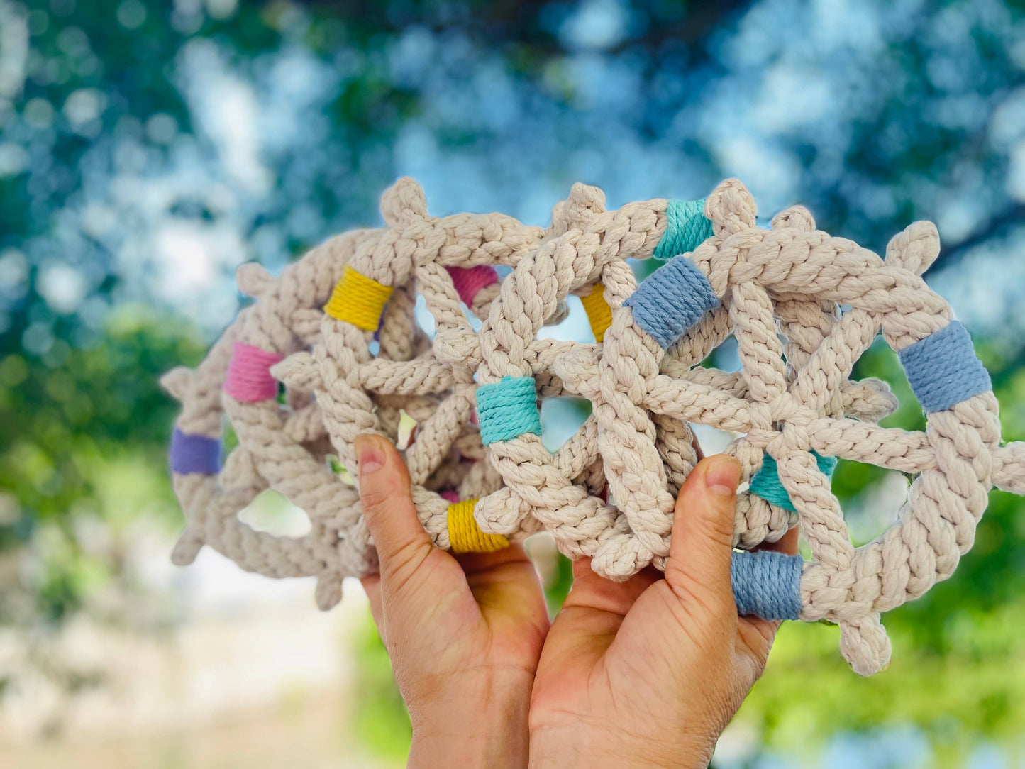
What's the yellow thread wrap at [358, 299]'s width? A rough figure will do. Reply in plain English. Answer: 0.02 meters or so.
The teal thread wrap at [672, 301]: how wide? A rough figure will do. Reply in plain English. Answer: 0.03 meters, roughly.
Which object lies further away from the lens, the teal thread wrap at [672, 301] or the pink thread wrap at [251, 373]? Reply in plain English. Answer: The pink thread wrap lies farther out.
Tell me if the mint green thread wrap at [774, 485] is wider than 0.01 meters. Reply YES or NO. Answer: YES
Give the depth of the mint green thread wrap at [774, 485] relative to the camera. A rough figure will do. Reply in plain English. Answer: Its depth is about 0.36 meters.
